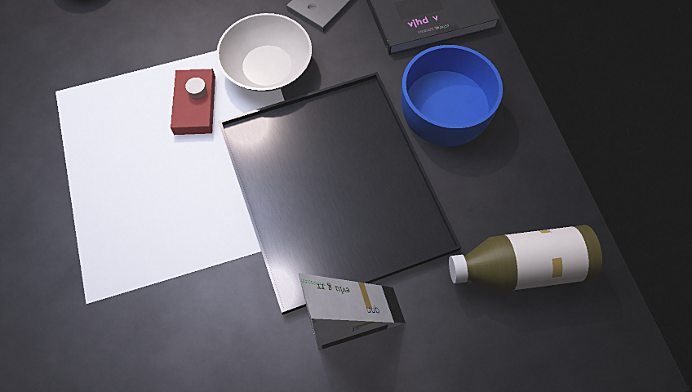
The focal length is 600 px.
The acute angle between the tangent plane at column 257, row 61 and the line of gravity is 90°.
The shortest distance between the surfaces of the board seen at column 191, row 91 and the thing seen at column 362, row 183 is 0.9 cm.
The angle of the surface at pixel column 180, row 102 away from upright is 90°.
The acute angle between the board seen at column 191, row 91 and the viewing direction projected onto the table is 3°.
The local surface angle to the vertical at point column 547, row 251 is 85°.
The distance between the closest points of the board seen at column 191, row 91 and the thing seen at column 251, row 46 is 1.6 cm.
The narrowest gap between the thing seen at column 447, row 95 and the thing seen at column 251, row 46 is 12.2 cm.
